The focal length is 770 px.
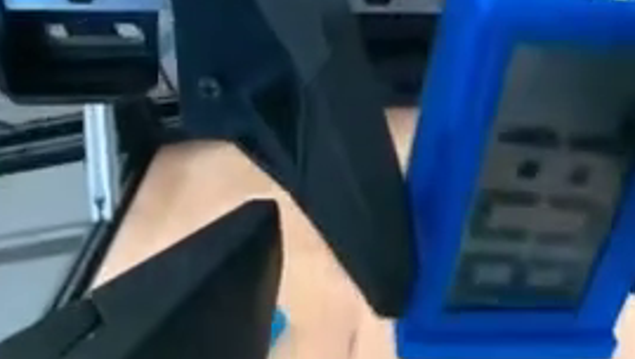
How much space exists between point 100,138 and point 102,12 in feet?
1.972

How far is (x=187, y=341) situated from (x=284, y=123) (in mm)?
76

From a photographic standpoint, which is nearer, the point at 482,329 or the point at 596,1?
the point at 596,1

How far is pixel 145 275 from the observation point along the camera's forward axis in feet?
0.277

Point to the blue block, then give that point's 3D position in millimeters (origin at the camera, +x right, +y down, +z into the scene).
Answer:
(565, 154), at (31, -3, 94)

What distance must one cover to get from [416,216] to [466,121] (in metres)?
0.021

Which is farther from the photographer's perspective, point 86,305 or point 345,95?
point 345,95

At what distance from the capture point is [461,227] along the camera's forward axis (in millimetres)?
103

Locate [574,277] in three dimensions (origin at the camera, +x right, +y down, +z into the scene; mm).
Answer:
(37, 14, 109)

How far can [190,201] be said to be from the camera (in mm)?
722

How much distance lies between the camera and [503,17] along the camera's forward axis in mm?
80

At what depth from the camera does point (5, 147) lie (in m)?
0.872

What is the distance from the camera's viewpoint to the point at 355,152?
115 mm

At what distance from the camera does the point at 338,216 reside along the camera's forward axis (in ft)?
0.394

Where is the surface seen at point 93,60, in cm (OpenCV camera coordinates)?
(-4.9, -2.7, 17.6)

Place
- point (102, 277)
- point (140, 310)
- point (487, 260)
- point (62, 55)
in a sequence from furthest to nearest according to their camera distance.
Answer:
1. point (102, 277)
2. point (62, 55)
3. point (487, 260)
4. point (140, 310)

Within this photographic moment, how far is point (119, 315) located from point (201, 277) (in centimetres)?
1.0

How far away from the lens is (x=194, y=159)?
0.775 m
